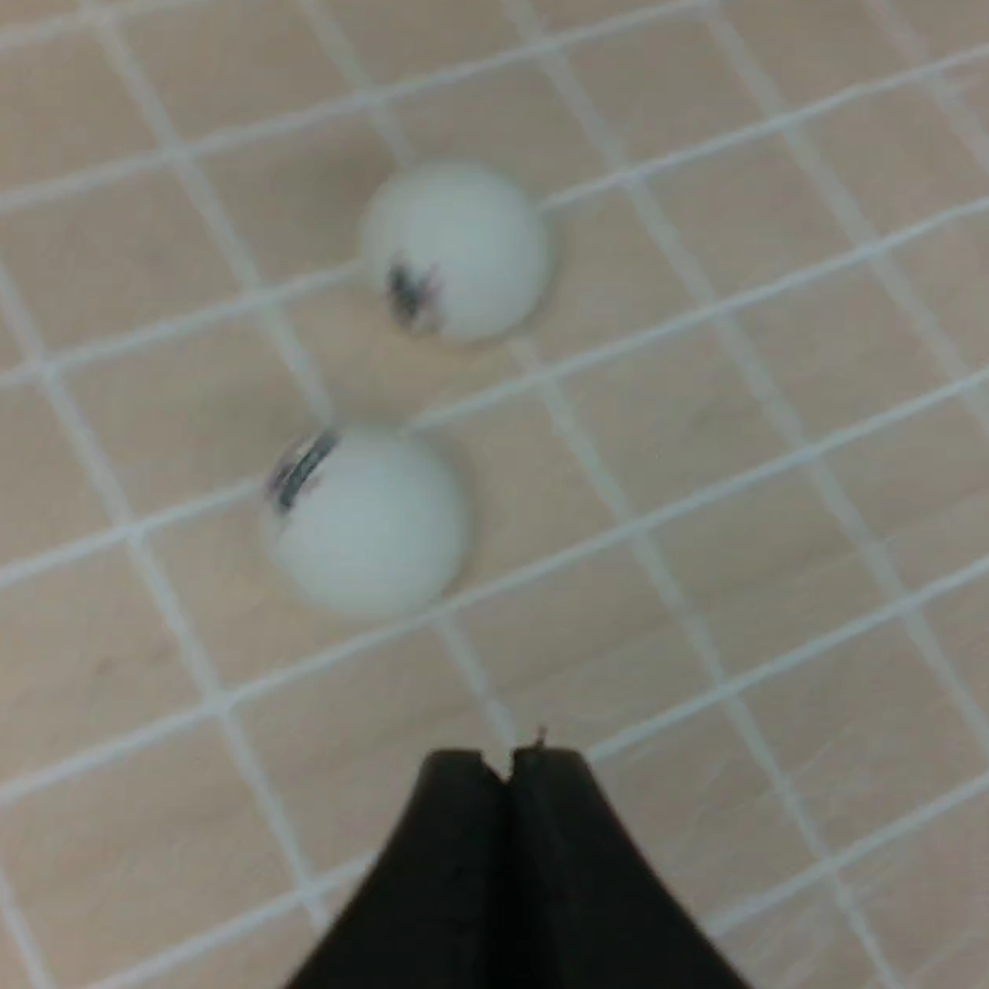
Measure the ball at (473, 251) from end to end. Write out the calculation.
Actual size ≈ 4.1 cm
Edges: (361, 251), (553, 251)
Size in the image = 553 − 361 = 192 px
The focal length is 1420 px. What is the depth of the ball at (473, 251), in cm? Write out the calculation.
Distance from the camera = focal length × actual size ÷ size in the image = 1420 × 4.1 ÷ 192 = 30.3 cm
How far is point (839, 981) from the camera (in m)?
0.282
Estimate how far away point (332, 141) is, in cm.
33.5
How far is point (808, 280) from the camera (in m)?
0.349
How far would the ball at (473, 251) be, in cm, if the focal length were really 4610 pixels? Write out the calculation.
Distance from the camera = focal length × actual size ÷ size in the image = 4610 × 4.1 ÷ 192 = 98.4 cm
